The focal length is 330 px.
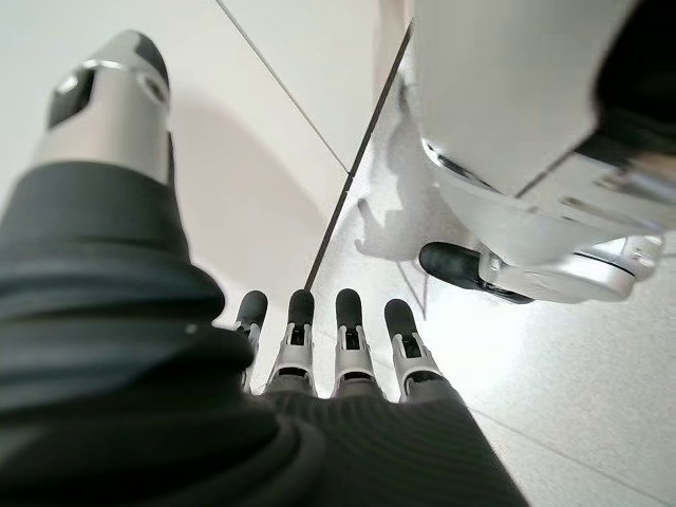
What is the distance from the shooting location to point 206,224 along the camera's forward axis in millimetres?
326

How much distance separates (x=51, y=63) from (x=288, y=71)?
0.227m

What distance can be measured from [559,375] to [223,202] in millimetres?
605

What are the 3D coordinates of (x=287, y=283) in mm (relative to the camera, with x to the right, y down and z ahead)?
(-45, 82, 538)

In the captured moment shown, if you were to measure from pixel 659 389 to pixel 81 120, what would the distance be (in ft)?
2.551

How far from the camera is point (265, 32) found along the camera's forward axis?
0.313 m

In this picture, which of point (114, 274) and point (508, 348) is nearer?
point (114, 274)

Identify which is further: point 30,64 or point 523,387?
point 523,387

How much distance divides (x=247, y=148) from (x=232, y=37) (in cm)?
9.7

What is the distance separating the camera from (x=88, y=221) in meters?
0.053

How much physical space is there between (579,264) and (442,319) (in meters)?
0.379

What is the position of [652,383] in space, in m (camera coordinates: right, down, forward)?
(0.521, 0.233, 0.525)

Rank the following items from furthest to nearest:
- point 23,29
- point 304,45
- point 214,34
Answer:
point 304,45 → point 214,34 → point 23,29

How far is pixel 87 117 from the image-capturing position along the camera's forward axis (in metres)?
0.062

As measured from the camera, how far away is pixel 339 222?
679mm

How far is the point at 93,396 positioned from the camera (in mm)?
46

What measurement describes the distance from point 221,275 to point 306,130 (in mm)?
213

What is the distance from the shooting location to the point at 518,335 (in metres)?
0.585

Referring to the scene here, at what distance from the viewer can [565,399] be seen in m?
0.554

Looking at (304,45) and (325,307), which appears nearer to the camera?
(304,45)

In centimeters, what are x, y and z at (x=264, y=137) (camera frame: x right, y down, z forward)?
(-5.5, -10.4, 36.1)

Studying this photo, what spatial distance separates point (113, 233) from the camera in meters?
0.054

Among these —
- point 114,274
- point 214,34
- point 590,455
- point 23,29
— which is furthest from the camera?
point 590,455
